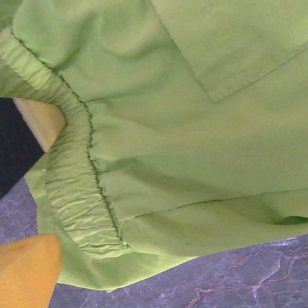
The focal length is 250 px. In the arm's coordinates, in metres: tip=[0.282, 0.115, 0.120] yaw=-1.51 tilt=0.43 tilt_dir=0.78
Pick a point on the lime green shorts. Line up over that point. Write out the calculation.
Lime green shorts: pixel (236, 128)
Where the gripper would land: (221, 190)
Offset right in the image ≈ 0.008 m
Offset up in the image ≈ 0.042 m
Image right, in the arm's axes = (cos(yaw), sin(yaw)) = (cos(-1.51), sin(-1.51)) = (0.061, -0.998)
Image up, in the arm's axes = (-sin(yaw), cos(yaw)) = (0.998, 0.061)
Move = offset right × image right + offset up × image up = 0.008 × (0.061, -0.998) + 0.042 × (0.998, 0.061) = (0.042, -0.005) m
Goal = tip + move = (0.282, 0.115) + (0.042, -0.005) = (0.324, 0.110) m
Length of the move = √(0.042² + (-0.005)²) = 0.042 m
Lined up already (within 0.02 m)? 0.042 ≥ 0.02, so no
